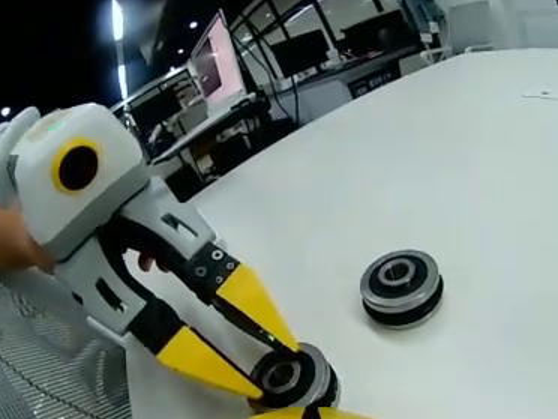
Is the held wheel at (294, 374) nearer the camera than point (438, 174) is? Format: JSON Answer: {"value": true}
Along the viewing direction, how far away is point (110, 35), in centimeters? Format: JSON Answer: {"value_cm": 301}
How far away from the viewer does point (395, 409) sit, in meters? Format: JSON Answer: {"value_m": 0.11}
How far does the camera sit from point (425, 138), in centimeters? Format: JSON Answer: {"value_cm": 35}
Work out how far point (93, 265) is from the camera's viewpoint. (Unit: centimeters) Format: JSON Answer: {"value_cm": 14}
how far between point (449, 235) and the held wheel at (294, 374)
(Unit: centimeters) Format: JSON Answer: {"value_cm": 13}
